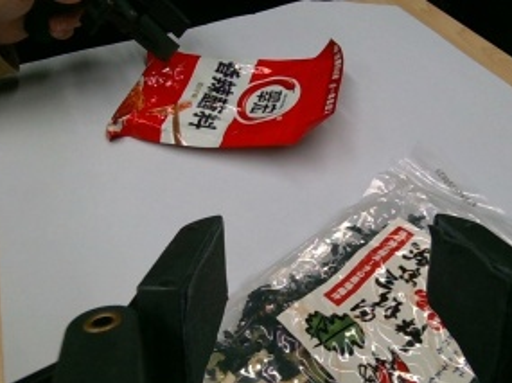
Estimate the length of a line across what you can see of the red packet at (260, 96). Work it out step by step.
Actual span ≈ 20.9 cm
Edges: (117, 108), (339, 90)
Apparent span = √((339 - 117)² + (108 - 90)²) = 223 px
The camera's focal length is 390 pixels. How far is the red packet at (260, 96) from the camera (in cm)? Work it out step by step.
Distance = focal length × actual span / apparent span = 390 × 20.9 / 223 = 36.6 cm
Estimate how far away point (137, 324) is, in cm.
6.4
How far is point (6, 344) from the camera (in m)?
0.25
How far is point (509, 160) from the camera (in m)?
0.35
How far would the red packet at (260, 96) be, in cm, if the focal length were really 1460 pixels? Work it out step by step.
Distance = focal length × actual span / apparent span = 1460 × 20.9 / 223 = 136.8 cm
